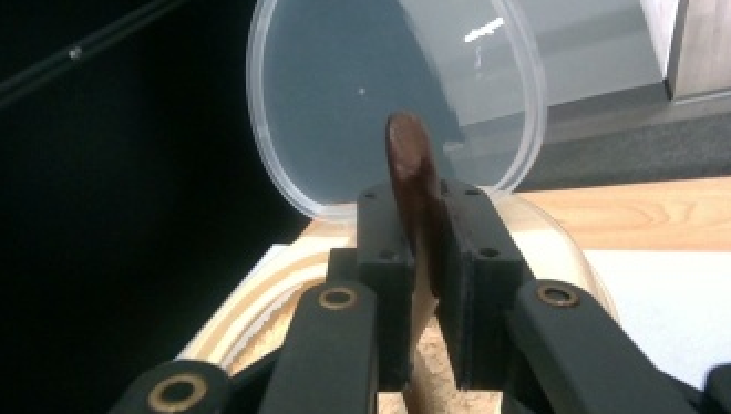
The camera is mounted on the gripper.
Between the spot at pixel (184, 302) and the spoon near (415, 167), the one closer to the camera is the spoon near (415, 167).
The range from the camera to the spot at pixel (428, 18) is 18 centimeters.
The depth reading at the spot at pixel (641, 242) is 36 centimeters.
